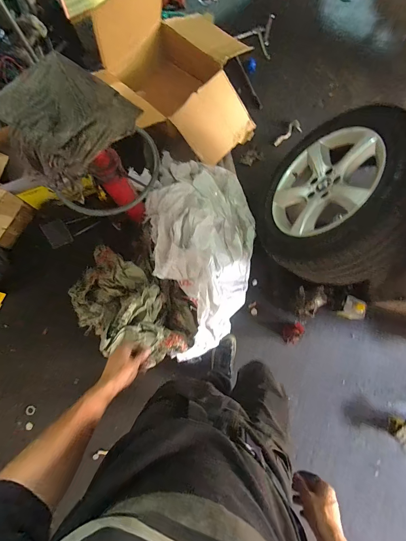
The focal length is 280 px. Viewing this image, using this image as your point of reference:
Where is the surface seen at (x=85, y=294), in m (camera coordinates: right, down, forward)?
(-0.543, 0.110, 1.329)

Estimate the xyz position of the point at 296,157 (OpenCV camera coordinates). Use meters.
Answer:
(0.450, -0.544, 1.276)

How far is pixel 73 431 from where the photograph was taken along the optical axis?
434 millimetres

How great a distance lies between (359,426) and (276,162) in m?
1.423

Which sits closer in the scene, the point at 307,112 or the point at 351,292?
the point at 351,292

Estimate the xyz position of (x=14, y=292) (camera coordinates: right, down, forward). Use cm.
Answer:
(-95.1, 10.7, 146.6)

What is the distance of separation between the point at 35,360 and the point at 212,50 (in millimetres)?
1963

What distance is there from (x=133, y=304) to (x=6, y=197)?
2.533ft

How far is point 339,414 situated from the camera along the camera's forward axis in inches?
51.89

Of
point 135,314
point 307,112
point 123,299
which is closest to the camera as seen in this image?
point 135,314

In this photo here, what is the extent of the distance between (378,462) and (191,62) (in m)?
2.303

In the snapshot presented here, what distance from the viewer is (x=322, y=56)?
1.762 meters

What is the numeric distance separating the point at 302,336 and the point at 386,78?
5.661 feet

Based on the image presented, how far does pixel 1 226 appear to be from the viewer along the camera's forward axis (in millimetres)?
1300

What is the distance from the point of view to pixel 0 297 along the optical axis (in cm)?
142.7

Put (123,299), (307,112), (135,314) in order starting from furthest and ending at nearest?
(307,112)
(123,299)
(135,314)

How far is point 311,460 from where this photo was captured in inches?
50.86

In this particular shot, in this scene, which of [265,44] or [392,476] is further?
[265,44]

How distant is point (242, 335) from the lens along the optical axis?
56.93 inches

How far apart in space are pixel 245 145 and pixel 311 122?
17.04 inches

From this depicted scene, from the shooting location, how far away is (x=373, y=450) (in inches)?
51.65

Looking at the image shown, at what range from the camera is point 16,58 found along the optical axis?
52.76 inches
